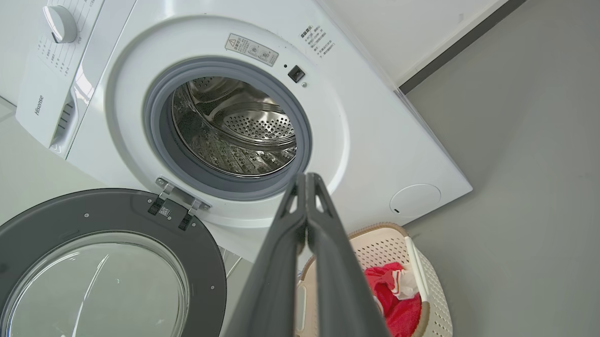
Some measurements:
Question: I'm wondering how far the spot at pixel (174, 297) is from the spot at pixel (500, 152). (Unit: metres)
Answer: around 0.817 meters

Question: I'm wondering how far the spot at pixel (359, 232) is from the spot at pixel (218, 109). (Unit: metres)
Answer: around 0.634 meters

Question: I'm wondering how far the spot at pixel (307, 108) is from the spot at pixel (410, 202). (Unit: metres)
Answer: around 0.329 meters

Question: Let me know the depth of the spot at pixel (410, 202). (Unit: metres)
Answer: around 0.580 meters

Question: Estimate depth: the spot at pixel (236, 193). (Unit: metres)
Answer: around 0.624 meters

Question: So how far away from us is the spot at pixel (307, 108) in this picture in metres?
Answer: around 0.464 meters

